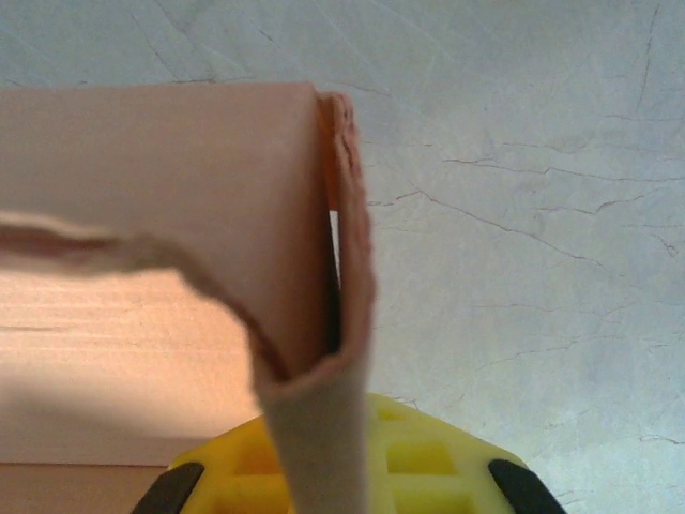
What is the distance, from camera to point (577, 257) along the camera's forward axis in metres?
0.189

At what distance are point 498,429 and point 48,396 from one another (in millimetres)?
176

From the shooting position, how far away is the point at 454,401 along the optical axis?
0.596ft

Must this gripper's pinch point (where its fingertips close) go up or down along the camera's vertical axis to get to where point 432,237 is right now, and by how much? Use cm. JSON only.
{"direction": "up", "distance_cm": 4.3}

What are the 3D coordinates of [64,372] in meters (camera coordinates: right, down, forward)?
(-0.059, 0.024, 0.090)

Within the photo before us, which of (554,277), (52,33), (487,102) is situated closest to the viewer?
(52,33)

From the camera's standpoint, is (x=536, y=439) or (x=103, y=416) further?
(x=536, y=439)

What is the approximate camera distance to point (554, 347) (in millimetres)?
194

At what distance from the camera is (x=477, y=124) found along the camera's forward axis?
16.3cm

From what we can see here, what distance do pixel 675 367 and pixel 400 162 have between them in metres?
0.194

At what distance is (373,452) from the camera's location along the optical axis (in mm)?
66

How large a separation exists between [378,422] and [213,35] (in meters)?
0.122

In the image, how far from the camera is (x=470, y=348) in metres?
0.180

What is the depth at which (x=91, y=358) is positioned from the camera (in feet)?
0.285

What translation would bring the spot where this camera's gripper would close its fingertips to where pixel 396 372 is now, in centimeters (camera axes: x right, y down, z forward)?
(2.2, 1.1, 7.8)

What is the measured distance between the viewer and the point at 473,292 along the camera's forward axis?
17.5 centimetres

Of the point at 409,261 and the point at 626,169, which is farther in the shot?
the point at 626,169

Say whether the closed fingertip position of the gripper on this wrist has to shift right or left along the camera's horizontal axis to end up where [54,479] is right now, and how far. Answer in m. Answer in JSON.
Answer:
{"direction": "left", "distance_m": 0.077}

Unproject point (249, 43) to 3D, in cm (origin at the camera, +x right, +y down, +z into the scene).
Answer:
(-2.8, -6.9, 13.4)

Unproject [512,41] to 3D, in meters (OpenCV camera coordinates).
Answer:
(0.068, -0.084, 0.162)

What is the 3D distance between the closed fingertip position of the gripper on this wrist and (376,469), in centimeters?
3.1

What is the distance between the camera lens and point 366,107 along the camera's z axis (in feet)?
0.489

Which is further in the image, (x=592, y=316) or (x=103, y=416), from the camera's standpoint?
(x=592, y=316)

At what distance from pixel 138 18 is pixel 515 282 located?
0.169 m

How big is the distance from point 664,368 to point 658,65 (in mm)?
151

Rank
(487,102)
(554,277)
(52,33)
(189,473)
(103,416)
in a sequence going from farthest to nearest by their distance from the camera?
(554,277)
(487,102)
(52,33)
(103,416)
(189,473)

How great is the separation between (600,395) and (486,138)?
144 millimetres
